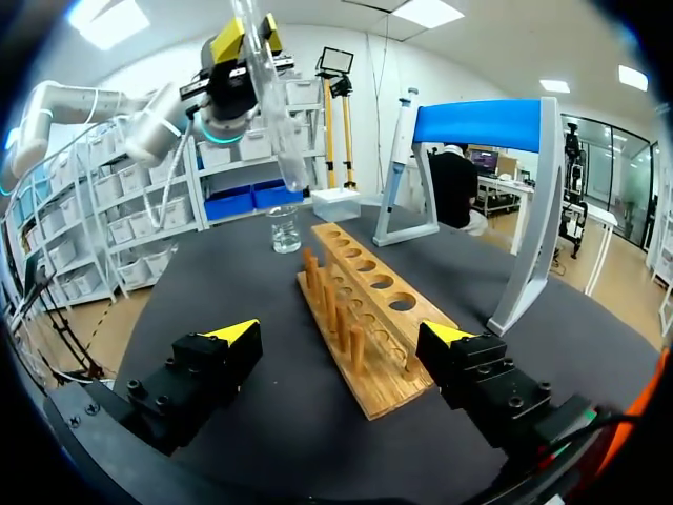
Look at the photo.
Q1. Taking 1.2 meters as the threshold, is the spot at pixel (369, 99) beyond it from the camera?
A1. Yes

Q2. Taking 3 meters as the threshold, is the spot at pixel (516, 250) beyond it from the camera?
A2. No

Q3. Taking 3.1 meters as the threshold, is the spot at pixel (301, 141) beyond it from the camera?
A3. No

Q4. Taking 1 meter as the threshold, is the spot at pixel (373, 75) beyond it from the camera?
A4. Yes

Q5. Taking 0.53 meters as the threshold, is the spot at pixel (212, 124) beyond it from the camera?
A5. No

